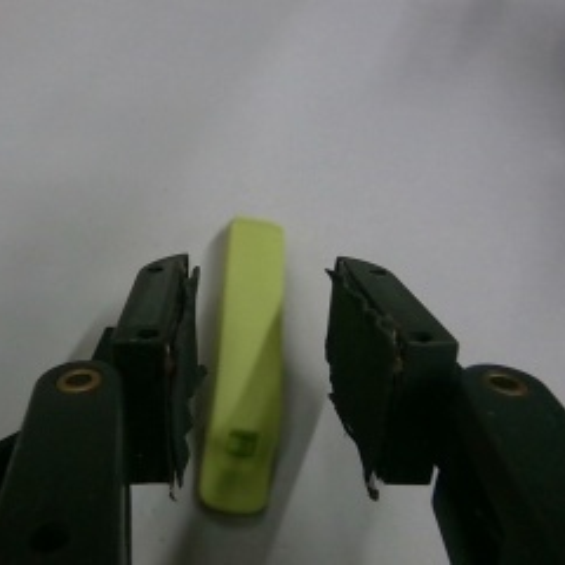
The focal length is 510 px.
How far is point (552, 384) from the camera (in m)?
0.122
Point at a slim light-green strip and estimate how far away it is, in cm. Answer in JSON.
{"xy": [243, 427], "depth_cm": 9.6}
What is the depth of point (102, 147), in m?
0.138
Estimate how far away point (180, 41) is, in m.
0.165
